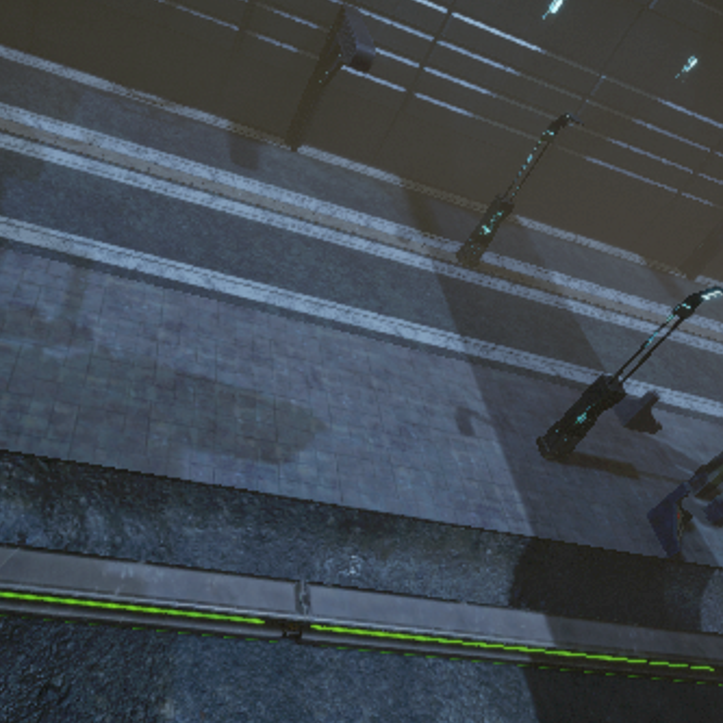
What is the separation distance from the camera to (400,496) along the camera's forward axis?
46.6 feet

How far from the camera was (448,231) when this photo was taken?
23644 mm

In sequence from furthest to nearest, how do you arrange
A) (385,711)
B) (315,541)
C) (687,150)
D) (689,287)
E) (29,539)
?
1. (689,287)
2. (687,150)
3. (315,541)
4. (385,711)
5. (29,539)

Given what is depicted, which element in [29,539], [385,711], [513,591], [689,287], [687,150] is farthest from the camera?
[689,287]

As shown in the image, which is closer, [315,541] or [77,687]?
[77,687]

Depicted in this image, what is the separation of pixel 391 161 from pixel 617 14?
28.7 ft

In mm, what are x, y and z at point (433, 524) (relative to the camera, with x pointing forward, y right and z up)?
(14250, 1334, -3083)

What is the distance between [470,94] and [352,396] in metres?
13.1

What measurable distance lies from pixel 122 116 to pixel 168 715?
16.1m

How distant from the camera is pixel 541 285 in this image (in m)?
23.6

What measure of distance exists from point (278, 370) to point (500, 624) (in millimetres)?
6472

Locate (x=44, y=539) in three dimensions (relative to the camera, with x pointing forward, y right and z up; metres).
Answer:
(11.33, -5.18, -2.83)

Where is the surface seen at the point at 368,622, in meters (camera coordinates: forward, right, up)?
(12.40, 0.05, -4.30)

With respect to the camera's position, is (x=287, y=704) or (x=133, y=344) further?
(x=133, y=344)

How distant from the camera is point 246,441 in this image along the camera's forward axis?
13375mm

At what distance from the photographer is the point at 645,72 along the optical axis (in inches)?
941

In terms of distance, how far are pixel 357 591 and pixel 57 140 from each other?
1358 cm

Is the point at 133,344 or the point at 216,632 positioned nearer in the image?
the point at 216,632

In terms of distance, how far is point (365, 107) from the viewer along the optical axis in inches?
913

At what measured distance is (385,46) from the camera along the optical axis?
70.8 ft

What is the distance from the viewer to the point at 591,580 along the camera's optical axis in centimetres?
1590

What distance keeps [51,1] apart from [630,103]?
1961cm

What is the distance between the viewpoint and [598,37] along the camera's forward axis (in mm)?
22711
